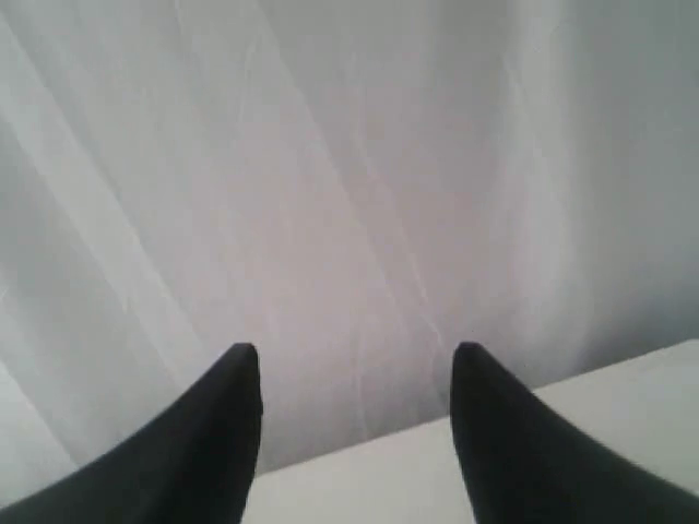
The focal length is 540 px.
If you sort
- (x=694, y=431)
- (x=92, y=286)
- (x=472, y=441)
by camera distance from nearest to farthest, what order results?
(x=472, y=441), (x=694, y=431), (x=92, y=286)

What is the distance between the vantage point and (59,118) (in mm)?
643

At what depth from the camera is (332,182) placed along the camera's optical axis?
686 mm

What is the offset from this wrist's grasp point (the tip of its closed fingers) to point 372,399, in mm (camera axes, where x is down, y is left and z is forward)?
(209, -35, 682)

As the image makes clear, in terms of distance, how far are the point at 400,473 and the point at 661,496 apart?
677 millimetres

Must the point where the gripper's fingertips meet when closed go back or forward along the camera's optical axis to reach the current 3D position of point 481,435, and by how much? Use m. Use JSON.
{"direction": "back", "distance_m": 0.023}

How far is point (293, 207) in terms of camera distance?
2.281ft

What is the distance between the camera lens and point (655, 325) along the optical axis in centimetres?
78.3

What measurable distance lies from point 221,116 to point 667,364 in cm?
65.0

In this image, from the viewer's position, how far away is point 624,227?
28.91 inches

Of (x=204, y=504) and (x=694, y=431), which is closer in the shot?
(x=204, y=504)

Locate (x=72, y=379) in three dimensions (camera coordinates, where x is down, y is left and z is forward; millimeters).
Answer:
(201, 391, 771)

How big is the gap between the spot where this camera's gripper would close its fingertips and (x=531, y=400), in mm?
41

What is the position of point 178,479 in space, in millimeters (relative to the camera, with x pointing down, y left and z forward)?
(31, 22, 69)

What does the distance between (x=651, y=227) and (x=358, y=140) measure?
418mm

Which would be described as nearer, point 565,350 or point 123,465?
point 123,465

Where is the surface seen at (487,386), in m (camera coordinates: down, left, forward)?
(0.026, -0.024, 0.094)

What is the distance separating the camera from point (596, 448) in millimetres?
75

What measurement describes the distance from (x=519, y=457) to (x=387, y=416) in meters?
0.772

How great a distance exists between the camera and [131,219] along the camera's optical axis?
0.690m

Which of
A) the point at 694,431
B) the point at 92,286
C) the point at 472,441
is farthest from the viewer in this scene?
the point at 92,286

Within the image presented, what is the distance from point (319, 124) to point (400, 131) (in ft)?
0.330

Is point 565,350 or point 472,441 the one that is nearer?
point 472,441

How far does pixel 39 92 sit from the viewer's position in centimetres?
63.2

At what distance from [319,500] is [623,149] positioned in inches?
23.38

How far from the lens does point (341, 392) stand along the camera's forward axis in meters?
0.794

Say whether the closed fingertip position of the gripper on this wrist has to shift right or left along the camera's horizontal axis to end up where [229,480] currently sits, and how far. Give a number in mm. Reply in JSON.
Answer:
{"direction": "left", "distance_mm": 22}
